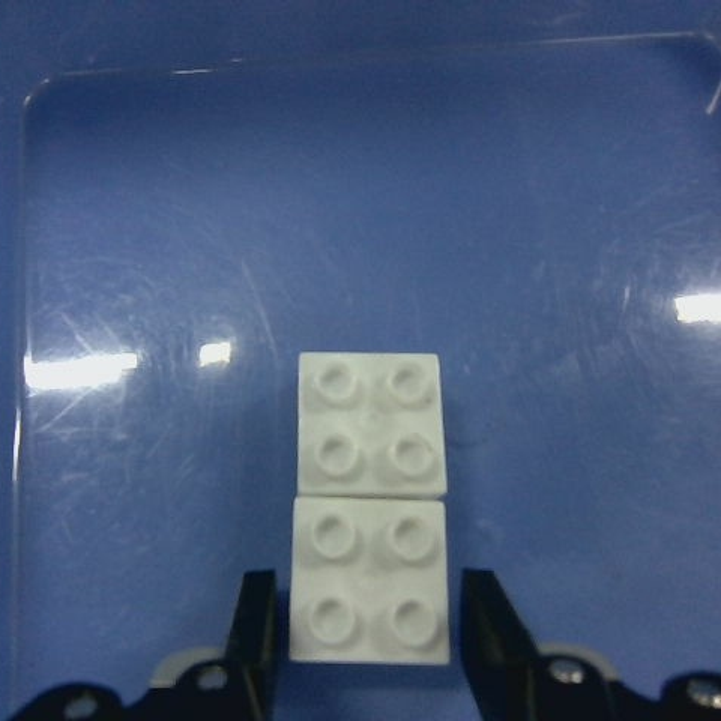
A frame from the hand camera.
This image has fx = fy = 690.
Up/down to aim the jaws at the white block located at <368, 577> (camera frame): up
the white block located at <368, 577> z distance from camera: 141 millimeters
